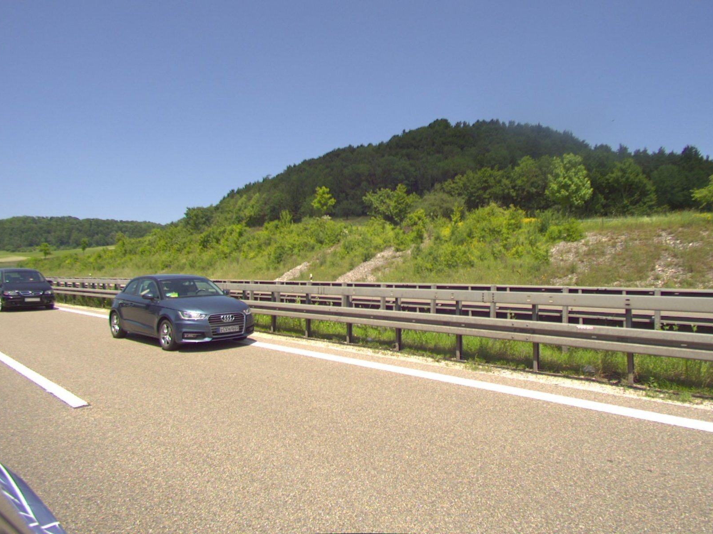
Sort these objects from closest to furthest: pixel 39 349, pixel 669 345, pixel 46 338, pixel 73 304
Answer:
pixel 669 345
pixel 39 349
pixel 46 338
pixel 73 304

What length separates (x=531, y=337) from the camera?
252 inches

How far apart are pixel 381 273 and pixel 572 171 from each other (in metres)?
17.9

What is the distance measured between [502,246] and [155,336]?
3151 centimetres

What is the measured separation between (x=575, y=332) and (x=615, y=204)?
259 ft

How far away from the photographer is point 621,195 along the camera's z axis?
75.3 metres

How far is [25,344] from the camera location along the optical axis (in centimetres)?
962

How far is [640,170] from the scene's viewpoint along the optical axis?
7169 centimetres

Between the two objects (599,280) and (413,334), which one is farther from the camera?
(599,280)

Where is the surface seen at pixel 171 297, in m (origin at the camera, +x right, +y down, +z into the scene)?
(-4.12, 0.67, 10.05)

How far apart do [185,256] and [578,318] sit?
74.7 metres

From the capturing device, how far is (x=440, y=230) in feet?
148

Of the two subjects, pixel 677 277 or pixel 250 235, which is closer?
pixel 677 277

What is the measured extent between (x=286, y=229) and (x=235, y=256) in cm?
776

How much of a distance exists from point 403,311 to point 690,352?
5.53 metres

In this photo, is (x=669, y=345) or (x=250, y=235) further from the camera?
(x=250, y=235)

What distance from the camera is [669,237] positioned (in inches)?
1158

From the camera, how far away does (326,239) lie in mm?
53314

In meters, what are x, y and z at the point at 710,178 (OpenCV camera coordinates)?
(37.15, -9.06, 45.76)

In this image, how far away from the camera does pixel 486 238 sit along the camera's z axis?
127 feet

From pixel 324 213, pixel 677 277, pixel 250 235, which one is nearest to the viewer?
pixel 677 277

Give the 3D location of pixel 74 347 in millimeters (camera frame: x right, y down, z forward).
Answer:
(-5721, 1584, 9167)

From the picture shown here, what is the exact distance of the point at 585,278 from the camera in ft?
87.6
